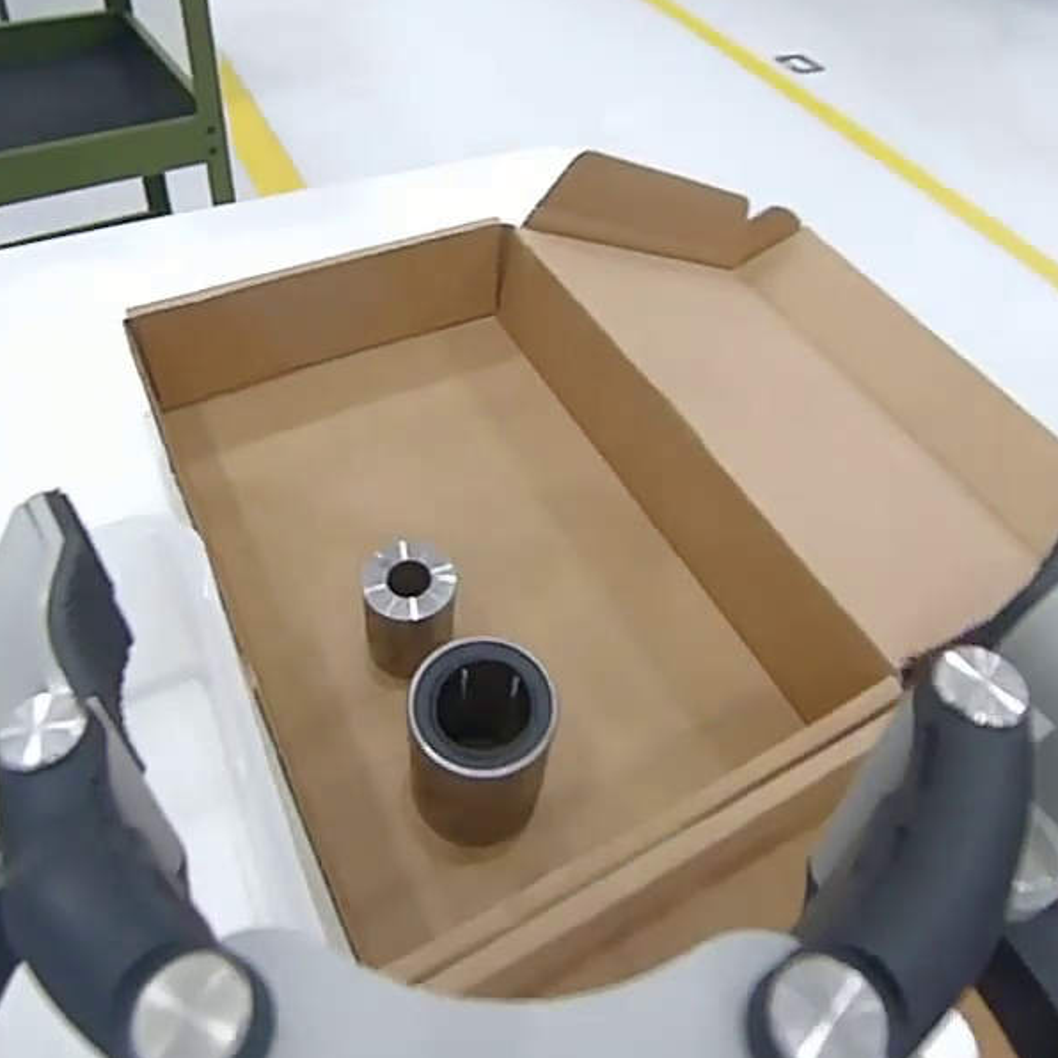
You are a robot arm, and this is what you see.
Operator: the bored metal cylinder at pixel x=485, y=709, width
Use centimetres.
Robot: 4.6 centimetres
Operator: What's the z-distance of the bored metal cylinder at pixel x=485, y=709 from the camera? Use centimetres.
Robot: 30.9 centimetres
